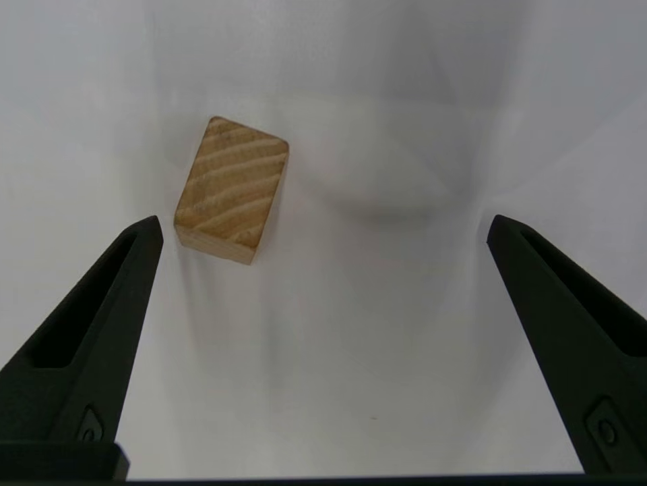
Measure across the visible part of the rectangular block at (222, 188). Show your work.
Physical size ≈ 2.6 cm
Edges: (188, 176), (272, 206)
Size in the image = √((272 − 188)² + (206 − 176)²) = 89 px
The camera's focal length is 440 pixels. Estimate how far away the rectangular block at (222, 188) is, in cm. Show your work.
Depth = focal length × physical size ÷ size in the image = 440 × 2.6 ÷ 89 = 12.9 cm
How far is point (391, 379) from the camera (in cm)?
18.7
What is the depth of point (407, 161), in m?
0.13
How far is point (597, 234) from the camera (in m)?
0.14
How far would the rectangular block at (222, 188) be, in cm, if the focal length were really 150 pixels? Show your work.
Depth = focal length × physical size ÷ size in the image = 150 × 2.6 ÷ 89 = 4.4 cm
